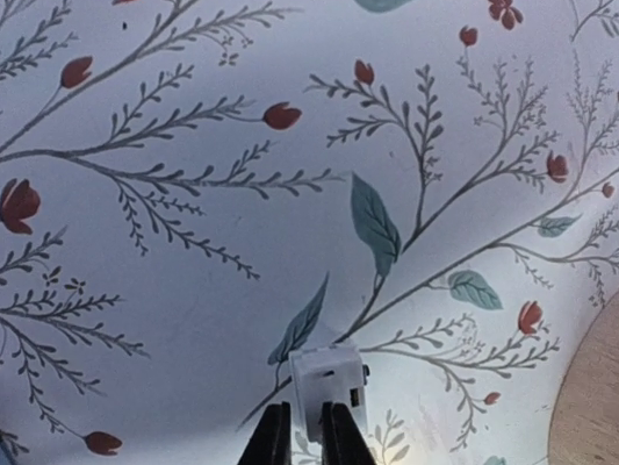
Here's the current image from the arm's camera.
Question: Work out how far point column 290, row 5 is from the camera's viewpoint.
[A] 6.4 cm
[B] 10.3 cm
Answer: [B] 10.3 cm

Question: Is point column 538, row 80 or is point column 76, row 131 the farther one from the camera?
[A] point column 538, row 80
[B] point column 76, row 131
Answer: [A] point column 538, row 80

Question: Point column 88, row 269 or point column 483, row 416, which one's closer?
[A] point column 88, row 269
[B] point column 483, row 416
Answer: [A] point column 88, row 269

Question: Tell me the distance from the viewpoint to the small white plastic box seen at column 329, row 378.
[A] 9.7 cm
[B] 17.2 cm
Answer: [A] 9.7 cm

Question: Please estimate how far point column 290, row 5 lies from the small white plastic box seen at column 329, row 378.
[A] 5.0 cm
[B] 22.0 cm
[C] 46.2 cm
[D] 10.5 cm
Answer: [D] 10.5 cm

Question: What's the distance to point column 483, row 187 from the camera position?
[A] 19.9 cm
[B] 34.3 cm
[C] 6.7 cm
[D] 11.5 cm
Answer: [D] 11.5 cm

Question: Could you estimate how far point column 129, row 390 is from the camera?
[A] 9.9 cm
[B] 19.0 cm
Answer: [A] 9.9 cm

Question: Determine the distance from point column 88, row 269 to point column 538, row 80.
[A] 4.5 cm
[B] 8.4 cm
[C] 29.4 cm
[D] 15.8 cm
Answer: [D] 15.8 cm

